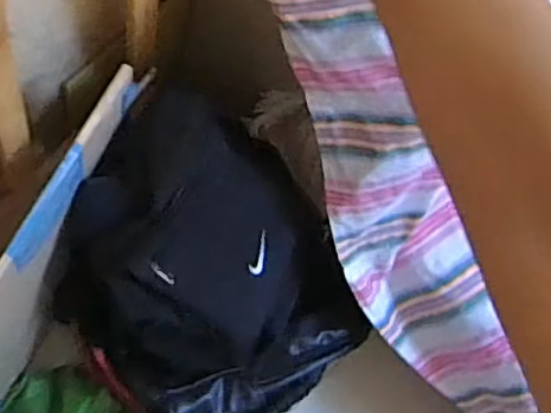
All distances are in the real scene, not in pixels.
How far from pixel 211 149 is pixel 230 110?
0.28 m

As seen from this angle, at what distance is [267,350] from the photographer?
1.11 metres

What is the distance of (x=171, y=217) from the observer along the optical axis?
35.72 inches

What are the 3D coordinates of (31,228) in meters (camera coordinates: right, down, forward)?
(-0.263, 0.025, 0.763)

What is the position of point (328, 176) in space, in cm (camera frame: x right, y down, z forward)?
(6.3, -3.4, 95.8)

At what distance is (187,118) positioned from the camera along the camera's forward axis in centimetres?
89.4

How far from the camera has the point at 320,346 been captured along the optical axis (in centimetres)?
118.2

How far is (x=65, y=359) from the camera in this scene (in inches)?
47.91

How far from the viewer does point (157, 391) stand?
3.443 ft

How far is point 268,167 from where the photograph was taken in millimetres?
1122

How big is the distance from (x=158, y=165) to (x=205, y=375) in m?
0.35

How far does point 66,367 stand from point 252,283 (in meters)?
0.44

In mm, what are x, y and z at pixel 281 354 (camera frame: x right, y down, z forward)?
(4, 231, 1125)

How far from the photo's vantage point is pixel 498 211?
0.29 metres

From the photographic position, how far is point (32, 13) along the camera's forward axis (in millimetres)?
755
